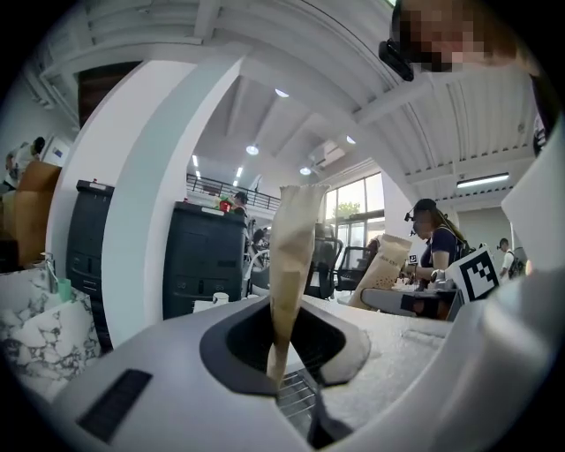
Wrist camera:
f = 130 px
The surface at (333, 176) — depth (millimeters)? 5577 mm
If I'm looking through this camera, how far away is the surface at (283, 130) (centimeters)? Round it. 476 cm
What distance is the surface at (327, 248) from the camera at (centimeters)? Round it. 137 cm
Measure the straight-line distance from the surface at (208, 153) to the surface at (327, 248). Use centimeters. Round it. 644 cm
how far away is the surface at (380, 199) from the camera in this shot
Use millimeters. 4448 mm
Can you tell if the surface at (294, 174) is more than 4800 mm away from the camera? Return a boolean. True
